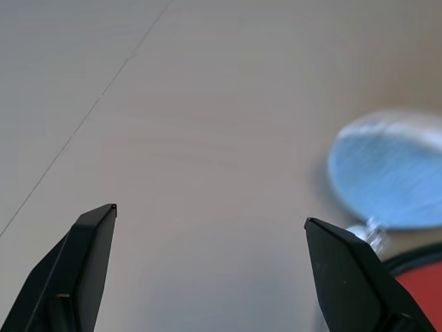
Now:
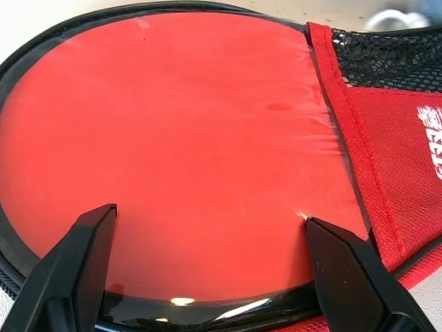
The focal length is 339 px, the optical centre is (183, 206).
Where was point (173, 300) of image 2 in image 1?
out of view
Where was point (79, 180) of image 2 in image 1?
out of view
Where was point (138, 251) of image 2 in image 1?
out of view
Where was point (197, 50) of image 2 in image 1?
out of view
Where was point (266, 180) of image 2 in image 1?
out of view
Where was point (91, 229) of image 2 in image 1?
on the gripper
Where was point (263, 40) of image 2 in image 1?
out of view
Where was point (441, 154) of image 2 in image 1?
out of view
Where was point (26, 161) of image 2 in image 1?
out of view
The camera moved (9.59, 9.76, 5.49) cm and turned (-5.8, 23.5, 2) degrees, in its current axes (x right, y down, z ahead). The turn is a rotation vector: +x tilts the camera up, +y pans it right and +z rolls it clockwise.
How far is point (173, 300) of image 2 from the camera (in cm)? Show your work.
Same point in image 1: out of view, so can't triangulate
Estimated depth ≈ 11.1 cm
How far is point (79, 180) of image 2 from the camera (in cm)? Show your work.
Same point in image 1: out of view, so can't triangulate
Estimated depth ≈ 13.1 cm
